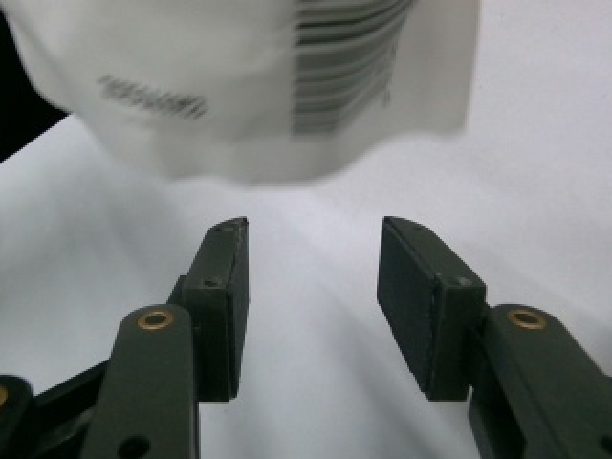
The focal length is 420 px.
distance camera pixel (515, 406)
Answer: 2.4 in
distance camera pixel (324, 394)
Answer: 5.3 in
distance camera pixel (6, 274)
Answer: 9.3 in
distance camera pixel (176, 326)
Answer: 2.7 in
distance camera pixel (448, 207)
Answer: 6.5 in
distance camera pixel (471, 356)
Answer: 3.0 in
